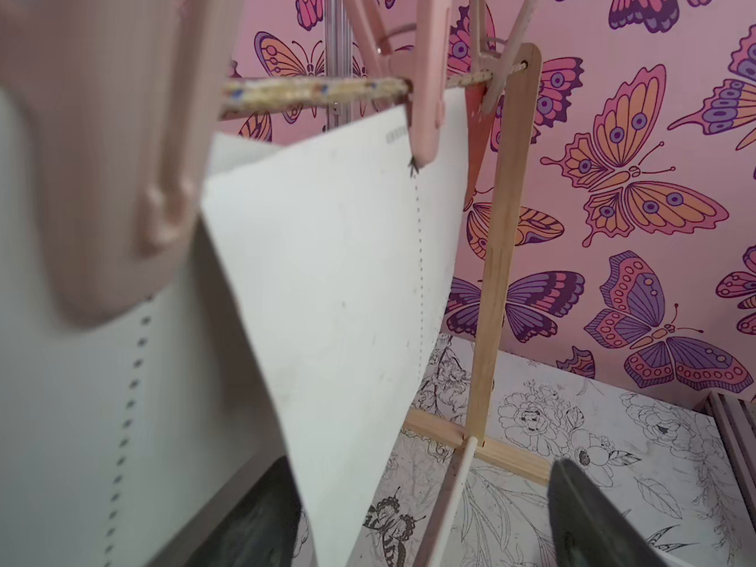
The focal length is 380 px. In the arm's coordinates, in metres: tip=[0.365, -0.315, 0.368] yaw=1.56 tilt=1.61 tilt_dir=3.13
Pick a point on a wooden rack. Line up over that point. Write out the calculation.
Wooden rack: at (502, 253)
Spot straight below the gripper: below the picture
Offset right in the picture ~ 0.078 m
Offset up in the picture ~ 0.290 m
Picture right, in the arm's axes = (cos(yaw), sin(yaw)) = (cos(1.56), sin(1.56)) = (0.011, 1.000)
Picture up, in the arm's axes = (-sin(yaw), cos(yaw)) = (-1.000, 0.011)
Move = offset right * picture right + offset up * picture up = 0.078 * (0.011, 1.000) + 0.290 * (-1.000, 0.011) = (-0.289, 0.081) m
New position = tip + move = (0.365, -0.315) + (-0.289, 0.081) = (0.076, -0.234) m
Distance to move = sqrt((-0.289)**2 + 0.081**2) = 0.300 m
Lined up before the move (within 0.02 m)? 0.300 >= 0.02, so no
